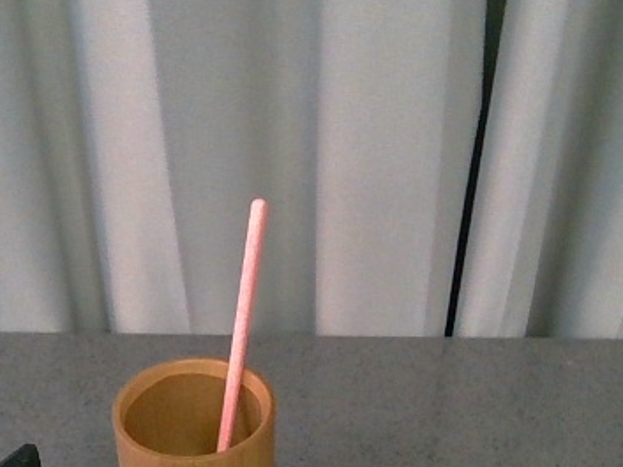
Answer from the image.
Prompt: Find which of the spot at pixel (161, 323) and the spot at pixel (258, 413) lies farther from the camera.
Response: spot at pixel (161, 323)

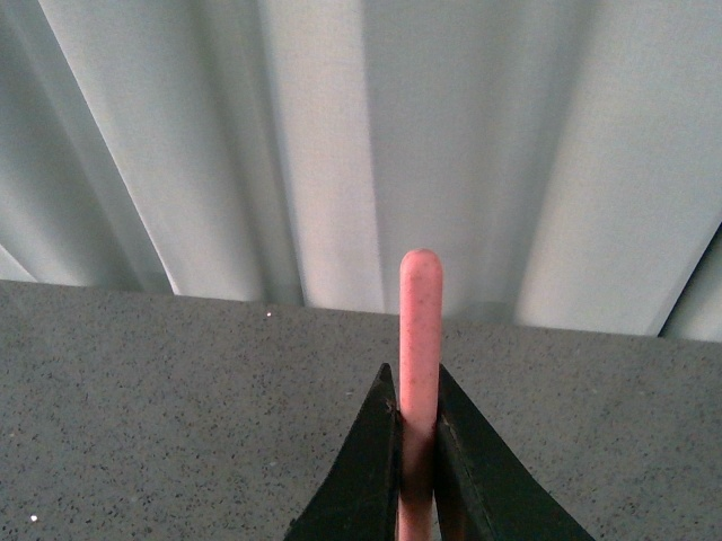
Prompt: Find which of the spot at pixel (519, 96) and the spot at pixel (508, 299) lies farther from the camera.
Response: spot at pixel (508, 299)

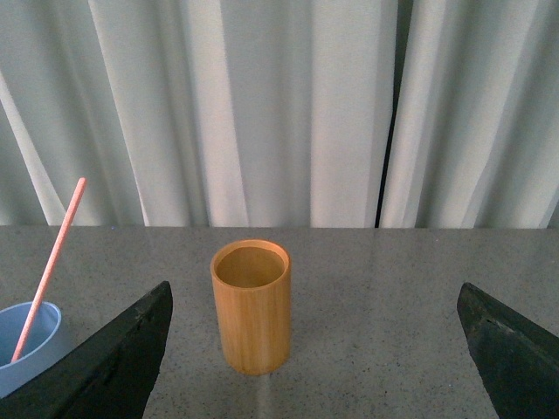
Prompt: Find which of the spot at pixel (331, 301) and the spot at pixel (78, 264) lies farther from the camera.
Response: spot at pixel (78, 264)

